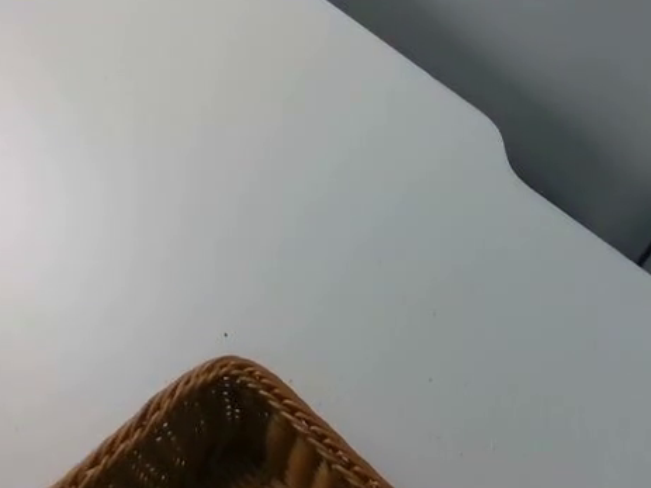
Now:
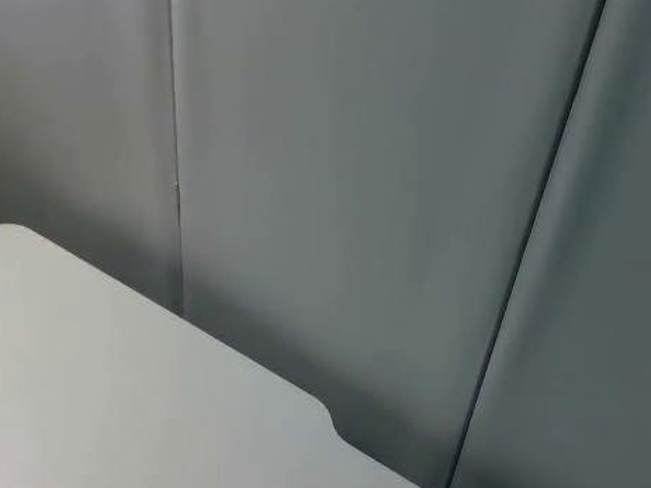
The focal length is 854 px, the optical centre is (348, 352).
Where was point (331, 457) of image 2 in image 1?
[503, 203]
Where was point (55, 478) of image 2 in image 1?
[152, 208]
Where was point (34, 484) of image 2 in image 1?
[126, 213]
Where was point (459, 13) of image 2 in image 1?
out of view
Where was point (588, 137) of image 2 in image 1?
out of view
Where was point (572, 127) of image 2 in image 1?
out of view
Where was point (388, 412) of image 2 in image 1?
[586, 142]
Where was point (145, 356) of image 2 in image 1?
[265, 44]
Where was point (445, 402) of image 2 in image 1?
out of view
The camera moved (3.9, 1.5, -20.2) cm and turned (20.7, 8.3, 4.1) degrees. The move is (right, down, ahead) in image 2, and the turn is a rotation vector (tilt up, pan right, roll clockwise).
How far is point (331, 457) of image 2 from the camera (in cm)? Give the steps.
Same point in image 1: (503, 203)
Lens distortion: small
With the camera's turn undone = (503, 203) rotated by (-20.7, -8.3, -4.1) degrees = (377, 509)
Shift in y = 509 - 457 = 52 px
Pixels from centre = 509 - 352 = 157 px
Depth = (focal length * move down - pixels from centre * move ahead) / shift = (854 * 1.5 - 157 * (-20.2)) / 52 = (1281 - (-3171.4)) / 52 = 4452.4 / 52 = 85.6 cm
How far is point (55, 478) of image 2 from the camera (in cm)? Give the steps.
Same point in image 1: (152, 208)
Lens distortion: small
With the camera's turn undone = (152, 208) rotated by (-20.7, -8.3, -4.1) degrees = (14, 541)
Shift in y = 541 - 478 = 63 px
Pixels from centre = 541 - 352 = 189 px
Depth = (focal length * move down - pixels from centre * move ahead) / shift = (854 * 1.5 - 189 * (-20.2)) / 63 = (1281 - (-3817.8)) / 63 = 5098.8 / 63 = 80.9 cm
